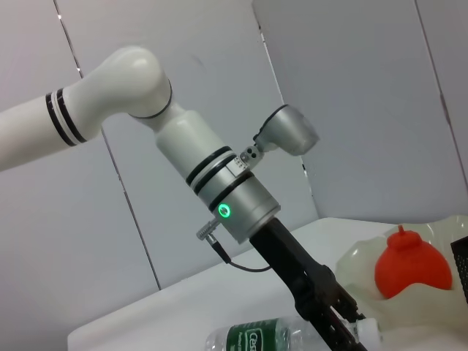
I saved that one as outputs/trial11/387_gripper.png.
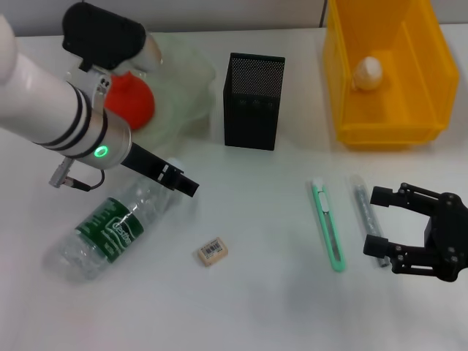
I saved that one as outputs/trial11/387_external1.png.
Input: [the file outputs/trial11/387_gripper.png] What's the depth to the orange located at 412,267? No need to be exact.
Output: 52 cm
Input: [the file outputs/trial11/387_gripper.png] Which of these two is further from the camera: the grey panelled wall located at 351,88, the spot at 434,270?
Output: the grey panelled wall located at 351,88
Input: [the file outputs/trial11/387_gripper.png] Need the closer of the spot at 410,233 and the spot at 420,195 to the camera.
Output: the spot at 410,233
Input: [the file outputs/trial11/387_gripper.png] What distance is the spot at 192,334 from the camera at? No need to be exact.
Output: 64 cm
